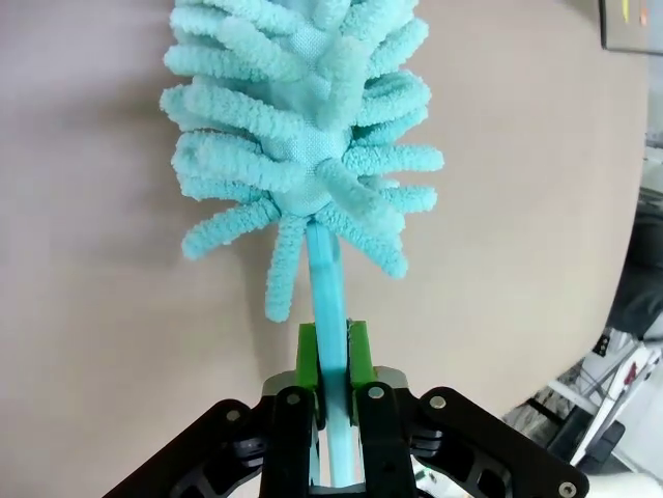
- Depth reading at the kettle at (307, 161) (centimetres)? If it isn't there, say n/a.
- n/a
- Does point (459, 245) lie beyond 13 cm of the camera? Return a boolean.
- True
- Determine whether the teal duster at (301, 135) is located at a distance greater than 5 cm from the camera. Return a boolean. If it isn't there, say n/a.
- True
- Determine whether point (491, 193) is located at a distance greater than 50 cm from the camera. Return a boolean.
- False
